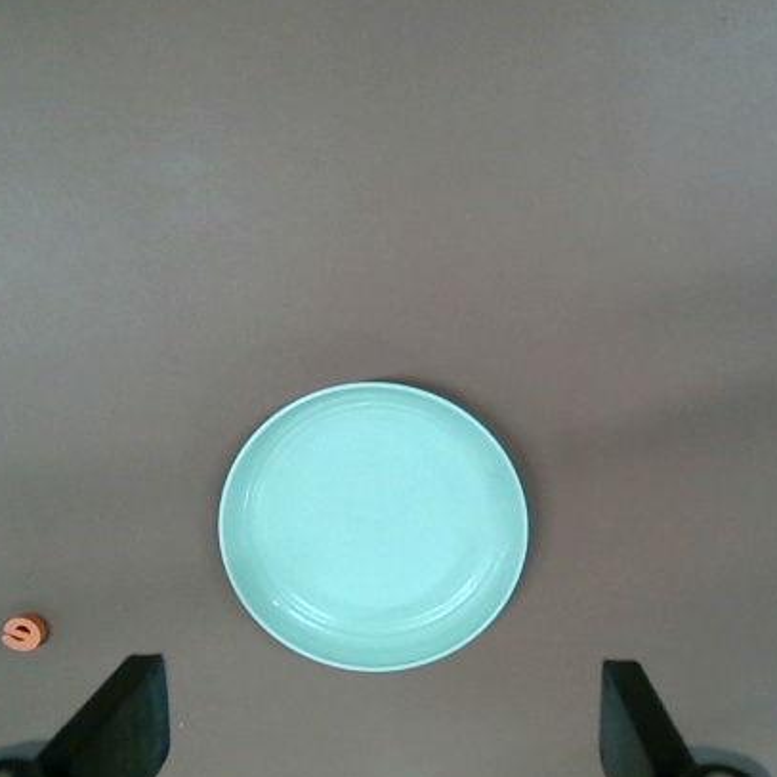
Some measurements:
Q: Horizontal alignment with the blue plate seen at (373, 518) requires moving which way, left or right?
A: left
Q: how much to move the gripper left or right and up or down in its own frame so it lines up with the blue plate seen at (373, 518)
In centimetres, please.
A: 3 left, 5 down
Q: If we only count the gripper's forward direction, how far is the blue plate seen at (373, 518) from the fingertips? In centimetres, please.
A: 33
